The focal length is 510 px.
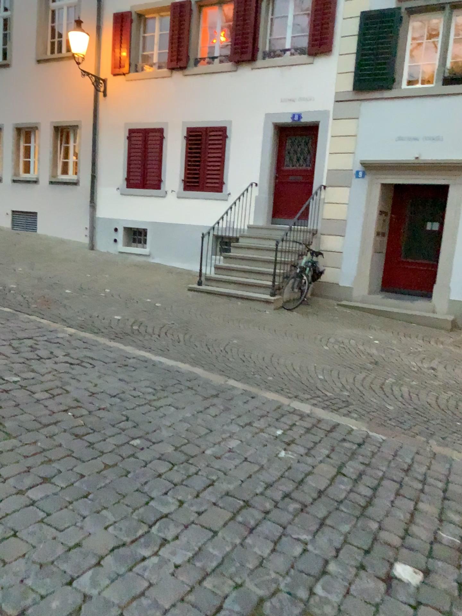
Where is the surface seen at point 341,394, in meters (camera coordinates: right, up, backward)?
(1.06, -0.89, -4.84)

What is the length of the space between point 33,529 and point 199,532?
705 mm

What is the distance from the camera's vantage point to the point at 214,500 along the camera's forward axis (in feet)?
8.46

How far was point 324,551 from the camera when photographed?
2285 mm

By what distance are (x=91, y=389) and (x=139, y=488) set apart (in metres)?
1.47

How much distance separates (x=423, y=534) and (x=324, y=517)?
51 centimetres

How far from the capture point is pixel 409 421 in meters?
4.45

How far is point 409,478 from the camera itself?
3268 millimetres

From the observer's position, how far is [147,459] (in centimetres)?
291

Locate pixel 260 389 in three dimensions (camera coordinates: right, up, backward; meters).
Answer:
(0.27, -0.80, -4.62)

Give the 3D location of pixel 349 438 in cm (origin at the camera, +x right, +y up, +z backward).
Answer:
(89, -102, -382)

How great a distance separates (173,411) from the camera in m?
3.74

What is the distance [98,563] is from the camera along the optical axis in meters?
1.97

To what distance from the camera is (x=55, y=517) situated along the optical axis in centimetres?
223

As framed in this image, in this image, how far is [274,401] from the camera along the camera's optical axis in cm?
436

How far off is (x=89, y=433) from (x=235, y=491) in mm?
1003

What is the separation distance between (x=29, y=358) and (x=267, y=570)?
3.02 m
